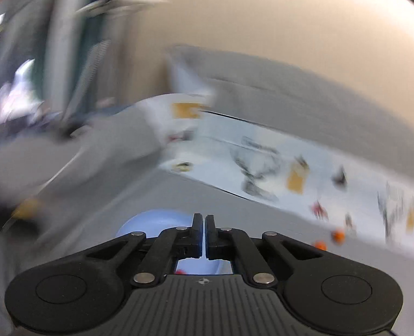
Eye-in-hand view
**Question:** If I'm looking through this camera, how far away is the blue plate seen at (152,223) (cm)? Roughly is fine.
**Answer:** 40 centimetres.

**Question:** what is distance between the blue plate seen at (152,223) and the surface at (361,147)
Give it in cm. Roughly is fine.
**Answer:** 72 centimetres.

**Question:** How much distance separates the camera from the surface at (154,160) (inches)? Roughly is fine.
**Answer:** 23 inches.

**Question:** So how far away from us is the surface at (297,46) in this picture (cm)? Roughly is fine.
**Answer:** 66 centimetres.

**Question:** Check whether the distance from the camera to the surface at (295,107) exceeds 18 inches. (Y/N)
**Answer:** Y.

